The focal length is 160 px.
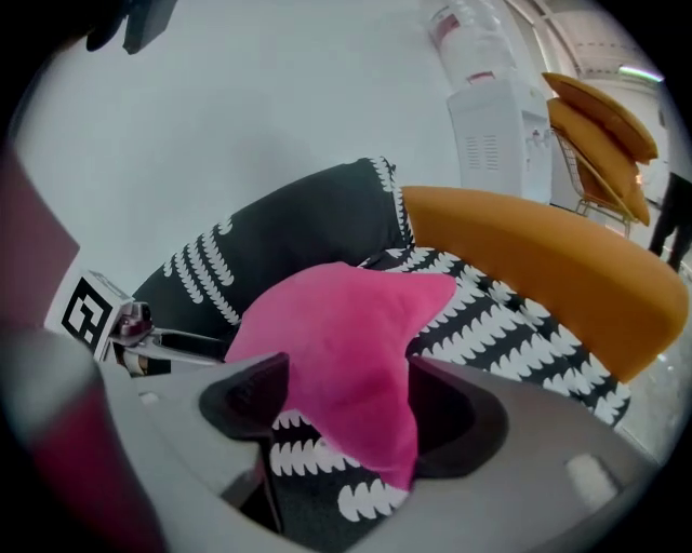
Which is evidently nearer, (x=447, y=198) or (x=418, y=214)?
(x=447, y=198)

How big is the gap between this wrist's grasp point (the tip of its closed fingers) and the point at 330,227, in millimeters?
347

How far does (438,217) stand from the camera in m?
0.314

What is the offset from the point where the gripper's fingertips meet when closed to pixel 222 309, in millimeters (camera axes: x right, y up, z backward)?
(-367, -46, -309)

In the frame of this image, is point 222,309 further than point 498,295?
Yes

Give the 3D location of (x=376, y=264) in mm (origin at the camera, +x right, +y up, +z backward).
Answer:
(71, 30, -391)

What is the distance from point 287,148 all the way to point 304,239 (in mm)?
354

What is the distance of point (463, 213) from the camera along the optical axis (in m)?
0.252

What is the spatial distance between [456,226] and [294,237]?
366 mm

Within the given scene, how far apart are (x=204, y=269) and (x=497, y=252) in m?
0.665

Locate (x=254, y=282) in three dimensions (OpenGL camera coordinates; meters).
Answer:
(-0.250, -0.016, -0.407)

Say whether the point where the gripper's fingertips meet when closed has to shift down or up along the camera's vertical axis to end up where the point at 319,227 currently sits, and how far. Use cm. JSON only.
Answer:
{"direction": "up", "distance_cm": 17.7}

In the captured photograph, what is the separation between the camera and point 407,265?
361 millimetres

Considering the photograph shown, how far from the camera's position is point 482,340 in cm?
16.8

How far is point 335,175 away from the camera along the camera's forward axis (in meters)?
0.383

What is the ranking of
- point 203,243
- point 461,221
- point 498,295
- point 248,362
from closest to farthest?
point 248,362 < point 498,295 < point 461,221 < point 203,243

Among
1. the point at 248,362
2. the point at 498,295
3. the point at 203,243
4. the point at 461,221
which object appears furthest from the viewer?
the point at 203,243

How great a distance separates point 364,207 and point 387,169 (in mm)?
133

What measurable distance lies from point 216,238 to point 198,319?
0.908 ft

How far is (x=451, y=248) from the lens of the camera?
31.1 cm

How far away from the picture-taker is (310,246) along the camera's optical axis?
40.8cm

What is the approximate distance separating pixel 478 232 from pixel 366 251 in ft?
0.870

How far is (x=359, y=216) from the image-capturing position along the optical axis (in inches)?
16.01

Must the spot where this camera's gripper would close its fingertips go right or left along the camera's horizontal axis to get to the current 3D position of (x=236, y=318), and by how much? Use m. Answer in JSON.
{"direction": "left", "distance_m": 0.329}

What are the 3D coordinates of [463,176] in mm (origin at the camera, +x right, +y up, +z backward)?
(452, 391, -502)

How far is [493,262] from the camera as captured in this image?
0.223 metres

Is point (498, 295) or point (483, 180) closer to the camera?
point (498, 295)
